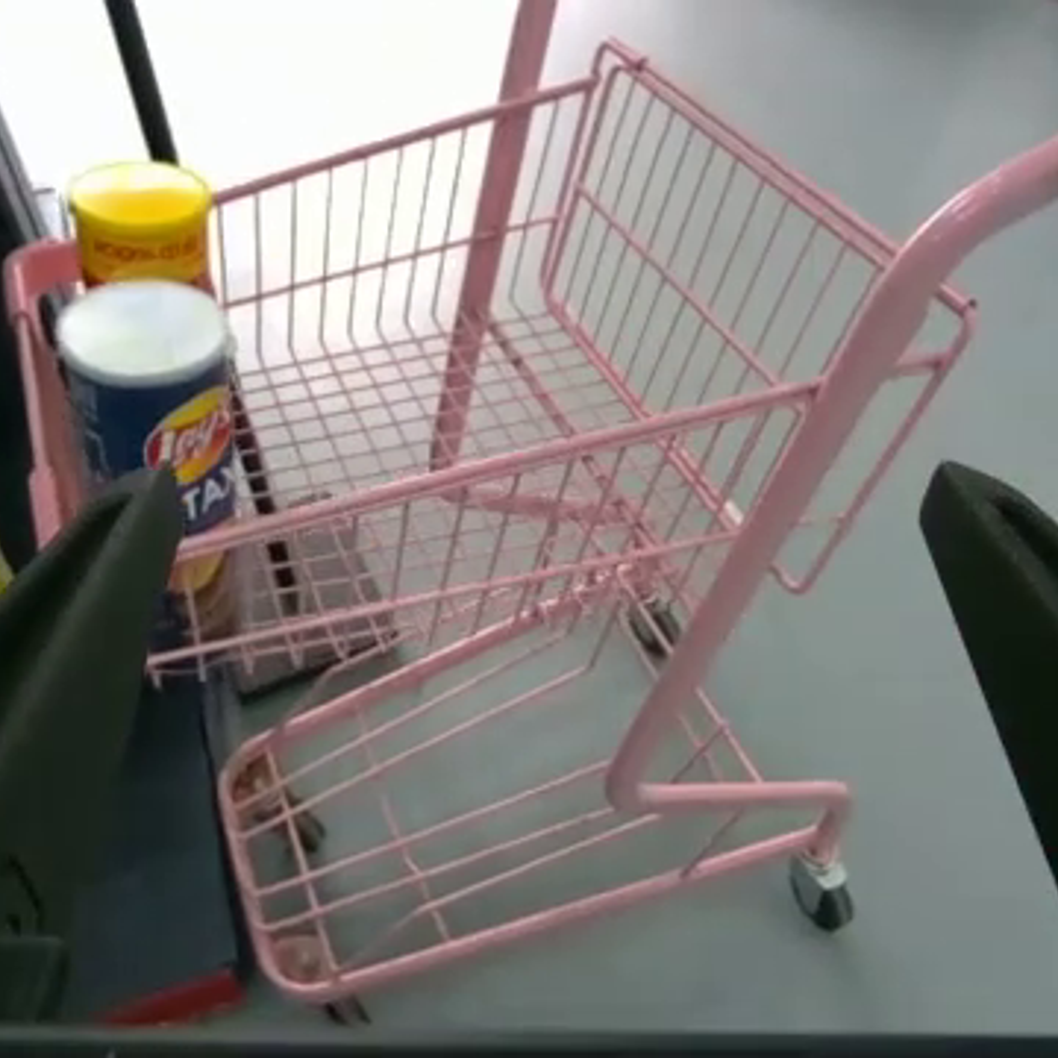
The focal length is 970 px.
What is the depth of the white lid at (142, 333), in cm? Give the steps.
Real span: about 6.9 cm
Endpoints: (57, 333), (230, 333)
Span in pixels = 230 - 57 = 173 px
Depth = focal length * real span / span in pixels = 970 * 6.9 / 173 = 38.7 cm
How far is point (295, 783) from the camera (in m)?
1.110
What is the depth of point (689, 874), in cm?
96.2
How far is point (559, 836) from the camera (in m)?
1.107
